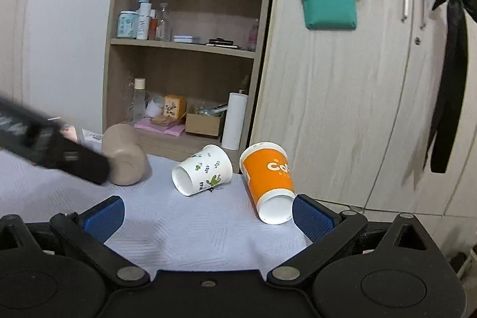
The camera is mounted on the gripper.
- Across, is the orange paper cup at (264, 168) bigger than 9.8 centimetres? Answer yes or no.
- no
